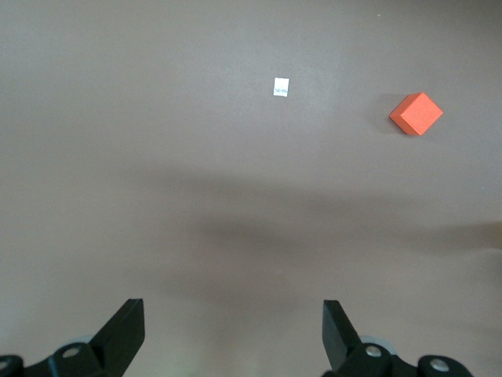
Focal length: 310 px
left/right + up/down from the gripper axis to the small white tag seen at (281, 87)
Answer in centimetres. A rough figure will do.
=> 6 to the right; 21 up
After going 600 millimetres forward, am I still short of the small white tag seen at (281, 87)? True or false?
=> False.
